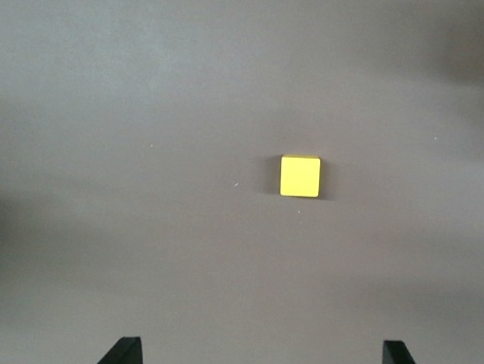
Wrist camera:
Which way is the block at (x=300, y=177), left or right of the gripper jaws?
Right.

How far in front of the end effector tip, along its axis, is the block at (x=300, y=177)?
38.0 cm.

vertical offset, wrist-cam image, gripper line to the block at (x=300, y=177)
Up 4.8 cm.

